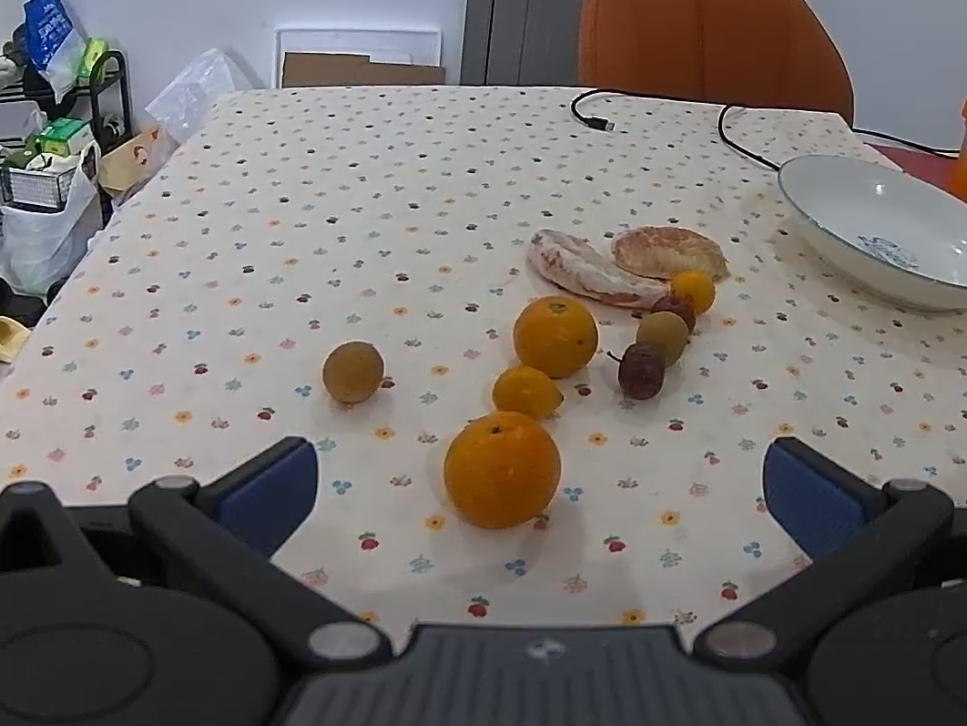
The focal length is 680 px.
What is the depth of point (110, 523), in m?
0.08
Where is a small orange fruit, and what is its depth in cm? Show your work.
Pixel: (525, 393)
Edges: (493, 383), (562, 399)
Size in the image = sqrt((562 - 493)**2 + (399 - 383)**2) = 71 px
Actual size ~ 3.0 cm
Distance = focal length * actual size / size in the image = 680 * 3.0 / 71 = 28.7 cm
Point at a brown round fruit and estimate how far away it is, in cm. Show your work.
Pixel: (353, 373)
Edges: (326, 392), (379, 353)
Size in the image = sqrt((379 - 326)**2 + (392 - 353)**2) = 66 px
Actual size ~ 2.8 cm
Distance = focal length * actual size / size in the image = 680 * 2.8 / 66 = 28.8 cm
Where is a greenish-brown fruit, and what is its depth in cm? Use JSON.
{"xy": [661, 336], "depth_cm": 32.1}
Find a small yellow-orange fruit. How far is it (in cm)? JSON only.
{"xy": [694, 291], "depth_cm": 36.5}
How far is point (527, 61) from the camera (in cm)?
185.0
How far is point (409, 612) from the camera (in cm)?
20.4
